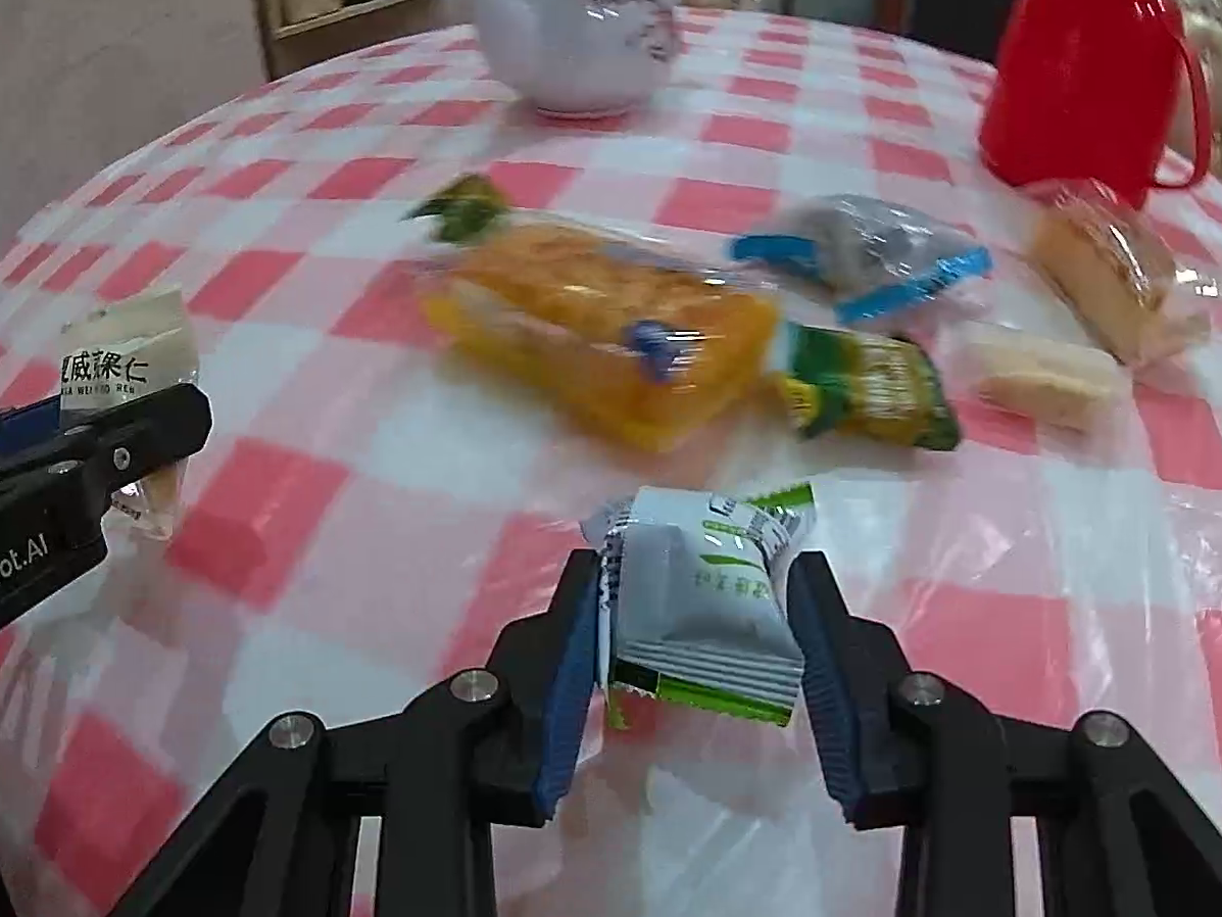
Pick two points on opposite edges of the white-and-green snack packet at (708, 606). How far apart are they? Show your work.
True size ≈ 3.0 cm
Opposite edges: (608, 606), (784, 606)
Apparent size = 784 - 608 = 176 px
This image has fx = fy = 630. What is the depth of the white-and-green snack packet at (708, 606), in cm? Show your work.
Depth = focal length * true size / apparent size = 630 * 3.0 / 176 = 10.7 cm
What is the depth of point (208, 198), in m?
0.319
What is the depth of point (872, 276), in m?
0.226
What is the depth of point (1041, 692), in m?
0.131
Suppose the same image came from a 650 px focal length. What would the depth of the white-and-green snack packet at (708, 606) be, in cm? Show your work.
Depth = focal length * true size / apparent size = 650 * 3.0 / 176 = 11.1 cm
